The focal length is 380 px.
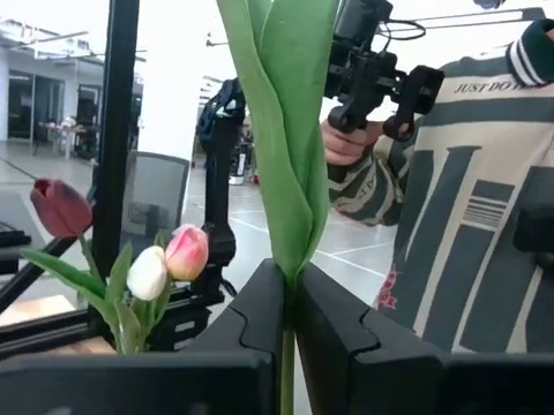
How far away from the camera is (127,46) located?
1.738ft

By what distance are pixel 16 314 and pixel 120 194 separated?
0.987 feet

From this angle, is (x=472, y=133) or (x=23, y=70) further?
(x=23, y=70)

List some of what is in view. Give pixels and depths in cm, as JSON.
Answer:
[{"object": "person", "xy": [504, 196], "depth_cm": 56.5}]

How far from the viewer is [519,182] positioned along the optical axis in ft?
1.826

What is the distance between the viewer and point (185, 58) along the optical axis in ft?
11.845

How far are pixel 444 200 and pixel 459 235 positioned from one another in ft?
0.205

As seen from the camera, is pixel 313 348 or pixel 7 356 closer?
pixel 313 348

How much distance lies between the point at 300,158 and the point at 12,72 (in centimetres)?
556.0

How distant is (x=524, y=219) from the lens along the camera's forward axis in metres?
0.518

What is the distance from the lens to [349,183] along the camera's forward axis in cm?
63.6

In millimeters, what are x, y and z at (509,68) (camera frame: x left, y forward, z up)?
(-361, 603, 217)

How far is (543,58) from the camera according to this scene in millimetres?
581

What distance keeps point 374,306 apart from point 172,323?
0.393 meters

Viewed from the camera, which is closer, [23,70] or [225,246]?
[225,246]

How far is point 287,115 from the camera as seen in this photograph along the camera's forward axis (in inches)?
3.77

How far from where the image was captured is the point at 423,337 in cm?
61.3

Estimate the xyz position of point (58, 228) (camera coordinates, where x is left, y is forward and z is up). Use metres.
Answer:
(0.163, 0.268, -0.016)
